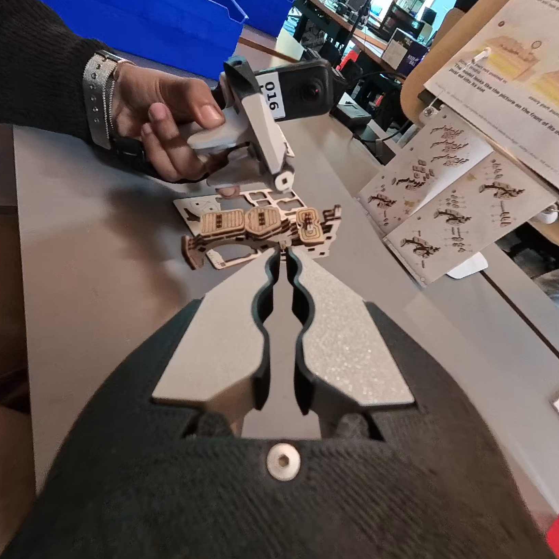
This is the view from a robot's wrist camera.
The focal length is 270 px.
A string stretched from point column 181, row 93 to point column 365, row 196 would measure 31 cm.
In the real scene, point column 20, row 405 and point column 246, row 135 are separated by 36 cm, point to point.
Point column 181, row 93 has a depth from the camera of 20 cm.
Point column 365, row 196 sits deeper in the scene than point column 246, row 135, by 25 cm.
Of point column 196, row 370 and point column 471, row 106, the one sitting further away is point column 471, row 106.
The estimated depth of point column 20, row 405 from the camera is 30 cm.
